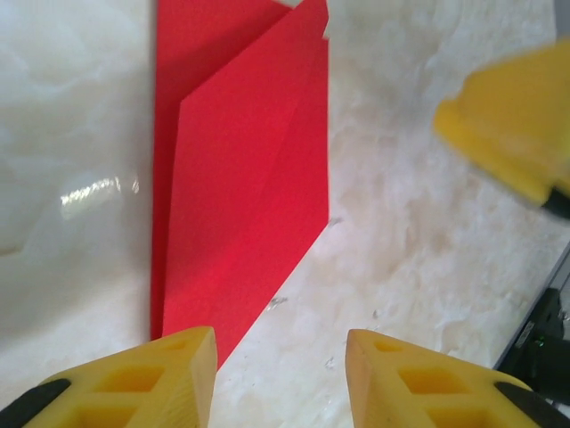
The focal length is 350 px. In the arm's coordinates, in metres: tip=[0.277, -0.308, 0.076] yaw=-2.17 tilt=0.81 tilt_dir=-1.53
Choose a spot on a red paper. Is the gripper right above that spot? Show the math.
Red paper: at (246, 182)
Where the gripper would land: (184, 301)
Gap right in the picture ≈ 0.029 m
Gap up in the picture ≈ 0.050 m
Picture right, in the arm's axes = (cos(yaw), sin(yaw)) = (cos(-2.17), sin(-2.17)) = (-0.564, -0.826)
Picture up, in the arm's axes = (-sin(yaw), cos(yaw)) = (0.826, -0.564)
Move = gap right × picture right + gap up × picture up = 0.029 × (-0.564, -0.826) + 0.050 × (0.826, -0.564) = (0.025, -0.052) m
Target = tip + move = (0.277, -0.308) + (0.025, -0.052) = (0.302, -0.360) m
Distance to move = √(0.025² + (-0.052)²) = 0.058 m
Lined up (within 0.02 m)? 0.058 ≥ 0.02, so no
